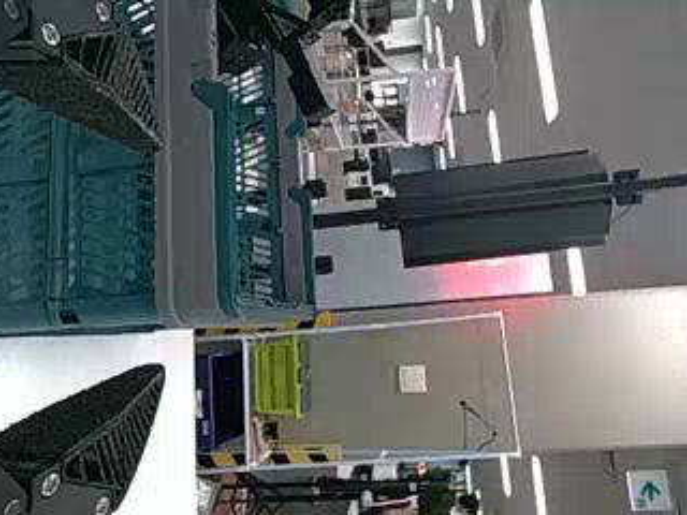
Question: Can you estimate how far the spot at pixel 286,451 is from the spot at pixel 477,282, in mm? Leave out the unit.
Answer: 1272

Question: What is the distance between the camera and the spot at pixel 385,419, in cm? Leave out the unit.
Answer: 221.6

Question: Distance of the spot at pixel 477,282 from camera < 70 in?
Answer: No.

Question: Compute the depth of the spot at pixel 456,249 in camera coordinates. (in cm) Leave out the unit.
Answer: 165.1

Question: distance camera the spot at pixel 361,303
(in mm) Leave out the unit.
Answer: 2445

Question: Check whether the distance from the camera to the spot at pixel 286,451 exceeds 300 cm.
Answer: No.

